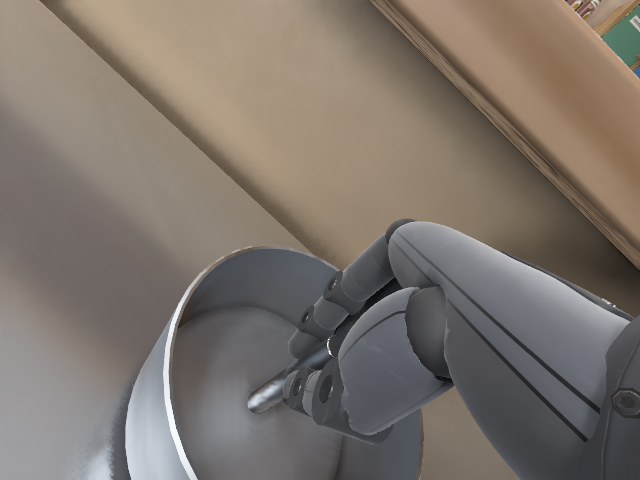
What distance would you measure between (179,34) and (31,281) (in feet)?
1.05

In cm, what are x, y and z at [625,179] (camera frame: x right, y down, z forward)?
(12.9, -2.5, 13.1)

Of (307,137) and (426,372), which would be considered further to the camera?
(307,137)

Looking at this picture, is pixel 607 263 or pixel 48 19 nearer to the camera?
pixel 607 263

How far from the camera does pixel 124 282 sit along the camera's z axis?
224 millimetres

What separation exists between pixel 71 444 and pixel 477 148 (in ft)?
1.25

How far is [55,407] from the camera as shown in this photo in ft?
0.53

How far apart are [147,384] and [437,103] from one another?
32.6 centimetres

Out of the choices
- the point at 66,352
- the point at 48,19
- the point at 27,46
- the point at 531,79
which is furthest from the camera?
the point at 48,19

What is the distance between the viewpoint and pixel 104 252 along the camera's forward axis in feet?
0.75

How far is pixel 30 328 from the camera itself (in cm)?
17.6

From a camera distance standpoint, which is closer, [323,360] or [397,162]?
[323,360]

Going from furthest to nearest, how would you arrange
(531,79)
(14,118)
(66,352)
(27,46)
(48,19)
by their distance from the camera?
(48,19), (27,46), (14,118), (66,352), (531,79)

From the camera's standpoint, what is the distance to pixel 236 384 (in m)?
0.20

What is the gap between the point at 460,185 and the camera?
1.096ft

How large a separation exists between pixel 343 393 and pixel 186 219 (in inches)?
9.78

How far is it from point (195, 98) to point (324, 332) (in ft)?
1.18

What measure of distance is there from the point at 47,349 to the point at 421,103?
1.157 ft

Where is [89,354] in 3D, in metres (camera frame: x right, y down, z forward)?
(-0.137, 0.068, 0.185)

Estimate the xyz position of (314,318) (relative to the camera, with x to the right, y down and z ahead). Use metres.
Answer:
(-0.003, 0.042, 0.164)

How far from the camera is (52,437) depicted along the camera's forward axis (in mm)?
155

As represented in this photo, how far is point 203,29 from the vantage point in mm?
354

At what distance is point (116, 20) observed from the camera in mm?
385
